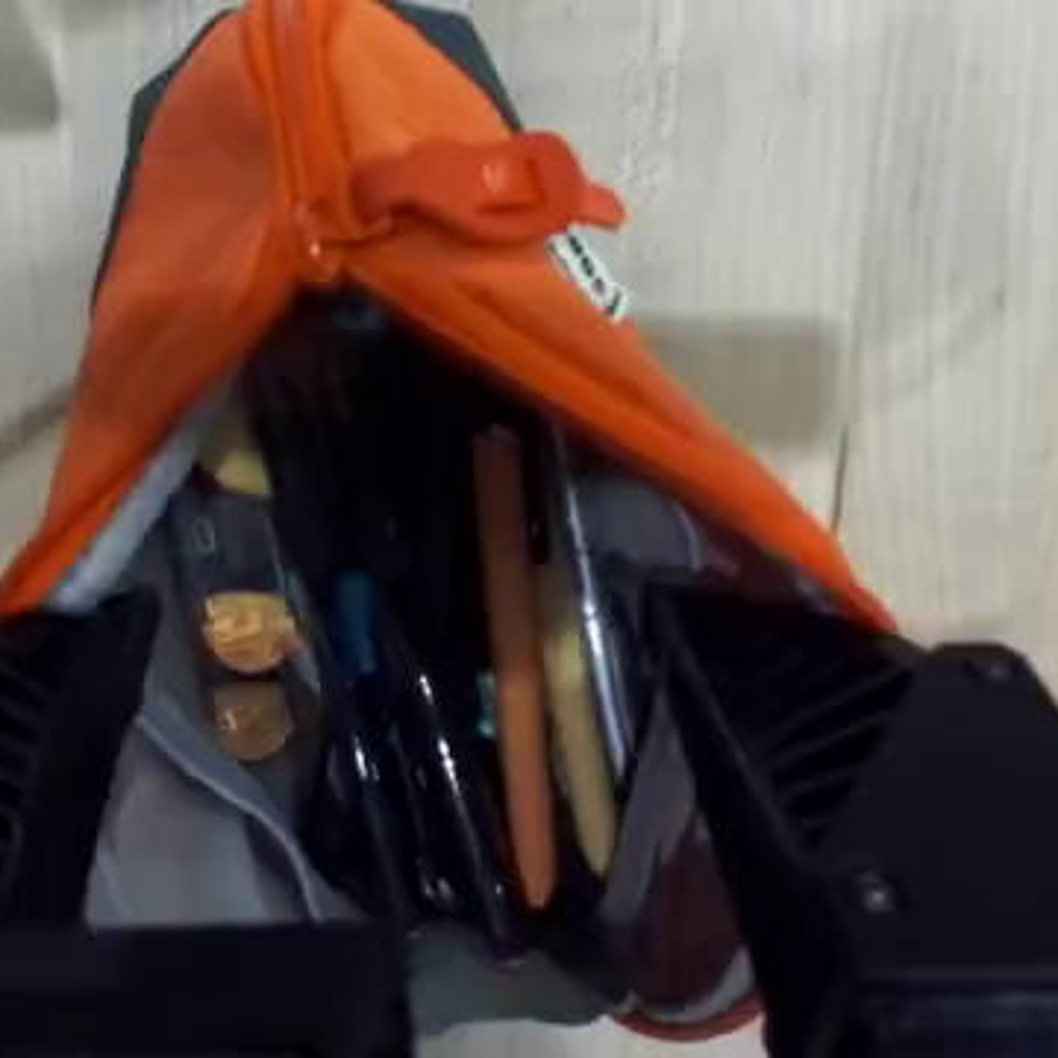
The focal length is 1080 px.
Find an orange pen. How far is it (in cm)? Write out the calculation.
Pixel: (512, 677)
Edge pixels: (496, 429), (540, 906)
Apparent size = √((540 - 496)² + (906 - 429)²) = 479 px
Physical size ≈ 10.7 cm
Depth = focal length × physical size / apparent size = 1080 × 10.7 / 479 = 24.1 cm
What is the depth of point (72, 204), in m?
0.246
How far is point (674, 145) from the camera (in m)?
0.245
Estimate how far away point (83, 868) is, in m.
0.170
